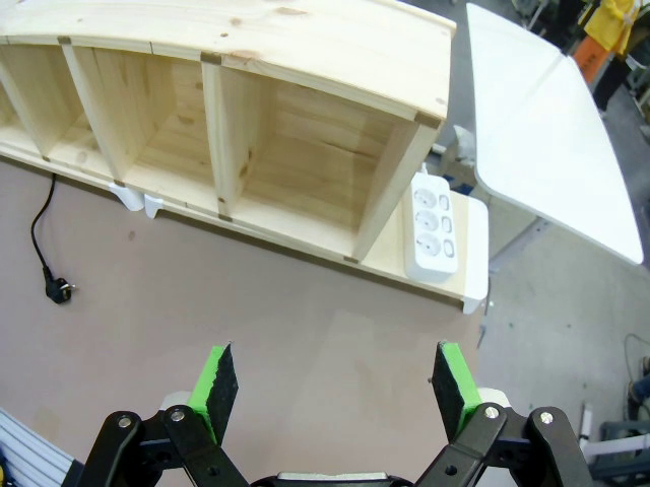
Prompt: Which is at less depth: the white table at (554,121) or the surface at (410,422)?
Response: The surface at (410,422)

Prompt: Which is at less depth: the surface at (629,233) or the surface at (569,388)?
Response: The surface at (629,233)

Prompt: Which is at less depth: the surface at (282,166) or the surface at (557,258)?
Response: The surface at (282,166)

Prompt: Which is at less depth: the surface at (231,304) or the surface at (510,68)?
Response: The surface at (231,304)

Prompt: Between the surface at (569,388) and the white table at (554,121), what's the distance? A rough figure will do.
Response: Roughly 1.34m

Prompt: Please compute the straight-line distance between the surface at (510,68) and the surface at (410,422). A rough figure will do.
Response: Roughly 1.16m

